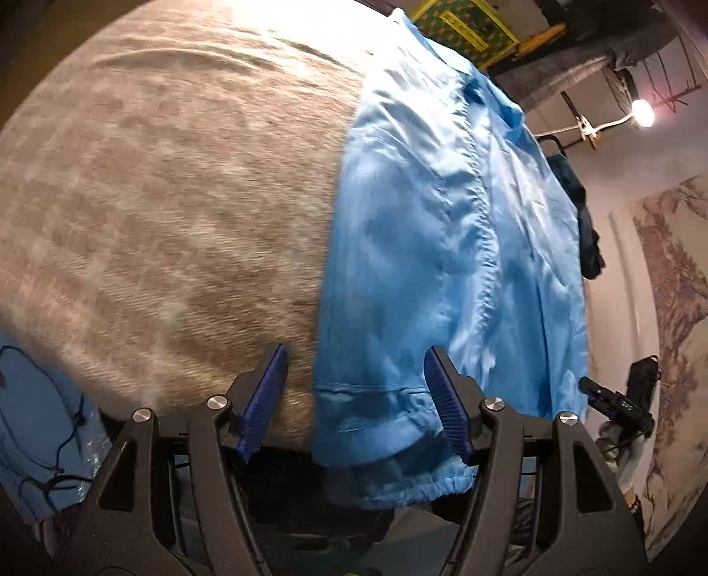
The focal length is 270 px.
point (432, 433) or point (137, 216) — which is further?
point (432, 433)

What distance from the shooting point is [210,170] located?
0.114m

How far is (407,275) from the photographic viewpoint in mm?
147

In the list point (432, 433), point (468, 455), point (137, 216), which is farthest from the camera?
point (432, 433)

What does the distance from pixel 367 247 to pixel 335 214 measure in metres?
0.025

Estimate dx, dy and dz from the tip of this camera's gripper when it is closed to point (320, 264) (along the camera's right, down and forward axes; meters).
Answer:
(-0.017, -0.043, 0.002)

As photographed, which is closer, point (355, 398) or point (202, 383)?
point (202, 383)

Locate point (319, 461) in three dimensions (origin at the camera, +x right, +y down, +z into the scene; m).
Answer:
(-0.017, 0.083, 0.106)

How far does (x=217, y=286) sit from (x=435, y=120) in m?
0.234

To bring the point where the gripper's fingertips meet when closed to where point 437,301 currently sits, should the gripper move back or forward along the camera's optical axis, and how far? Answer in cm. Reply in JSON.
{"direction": "forward", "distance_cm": 2.8}

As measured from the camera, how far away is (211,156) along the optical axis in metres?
0.115

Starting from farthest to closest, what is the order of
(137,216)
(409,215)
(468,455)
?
(409,215) → (137,216) → (468,455)

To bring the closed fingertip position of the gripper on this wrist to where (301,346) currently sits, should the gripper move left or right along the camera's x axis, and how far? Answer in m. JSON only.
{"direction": "left", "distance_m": 0.024}

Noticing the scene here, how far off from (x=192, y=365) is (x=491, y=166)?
0.312 metres

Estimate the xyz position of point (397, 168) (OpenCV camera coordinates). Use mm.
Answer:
(26, -69, 157)

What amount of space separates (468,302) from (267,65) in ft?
0.748

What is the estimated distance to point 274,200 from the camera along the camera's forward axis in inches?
5.06

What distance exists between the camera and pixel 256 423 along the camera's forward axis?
75mm

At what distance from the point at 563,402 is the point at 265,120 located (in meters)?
0.397

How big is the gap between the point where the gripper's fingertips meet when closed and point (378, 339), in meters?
0.014

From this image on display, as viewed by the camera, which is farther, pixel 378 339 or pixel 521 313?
pixel 521 313

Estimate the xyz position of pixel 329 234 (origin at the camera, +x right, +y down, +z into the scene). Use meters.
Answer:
(-0.013, -0.024, 0.140)

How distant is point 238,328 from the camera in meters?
0.105

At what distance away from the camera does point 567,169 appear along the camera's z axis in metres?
0.454

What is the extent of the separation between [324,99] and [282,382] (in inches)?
7.37

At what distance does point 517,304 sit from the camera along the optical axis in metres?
0.212

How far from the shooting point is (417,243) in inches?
6.21
